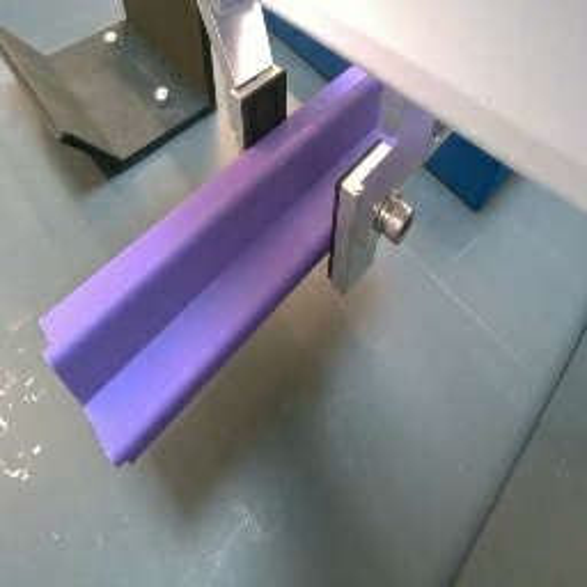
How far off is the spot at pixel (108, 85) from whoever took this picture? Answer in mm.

Roughly 264 mm

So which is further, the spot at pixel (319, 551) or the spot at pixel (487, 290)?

The spot at pixel (487, 290)

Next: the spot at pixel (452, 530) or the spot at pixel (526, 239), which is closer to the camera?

The spot at pixel (452, 530)

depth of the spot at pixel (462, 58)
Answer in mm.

Roughly 61 mm

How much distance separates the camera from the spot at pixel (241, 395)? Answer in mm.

Roughly 175 mm

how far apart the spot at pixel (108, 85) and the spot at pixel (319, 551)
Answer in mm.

Roughly 271 mm

